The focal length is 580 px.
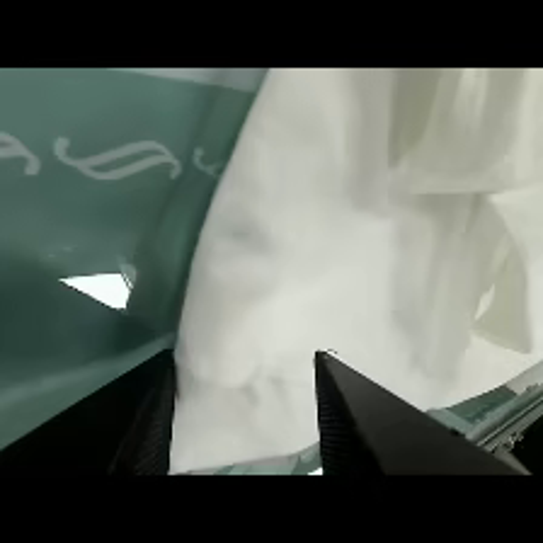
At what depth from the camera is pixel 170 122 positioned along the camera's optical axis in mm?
136

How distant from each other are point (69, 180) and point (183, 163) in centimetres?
3.0

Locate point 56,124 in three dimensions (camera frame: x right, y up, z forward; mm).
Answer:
(-40, 32, 119)

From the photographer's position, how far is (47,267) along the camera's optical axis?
0.132 meters

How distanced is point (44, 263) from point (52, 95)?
0.037m

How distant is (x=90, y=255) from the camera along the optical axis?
137 mm

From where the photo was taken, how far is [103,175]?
13.1cm

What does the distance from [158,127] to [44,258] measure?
0.039m

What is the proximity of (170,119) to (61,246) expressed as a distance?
0.038 m

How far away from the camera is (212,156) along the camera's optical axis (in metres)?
0.148

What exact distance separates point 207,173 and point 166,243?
0.021 meters

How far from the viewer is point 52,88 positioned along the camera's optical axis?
11.5 centimetres

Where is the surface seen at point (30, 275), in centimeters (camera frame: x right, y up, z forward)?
(-5.0, 0.1, 13.0)

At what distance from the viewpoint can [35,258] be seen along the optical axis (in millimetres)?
129

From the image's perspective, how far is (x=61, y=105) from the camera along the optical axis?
0.118 m

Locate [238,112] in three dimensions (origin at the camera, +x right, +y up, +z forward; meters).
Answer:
(-0.004, 0.043, 0.147)

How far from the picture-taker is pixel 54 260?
13.2 centimetres

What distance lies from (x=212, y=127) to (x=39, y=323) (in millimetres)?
63
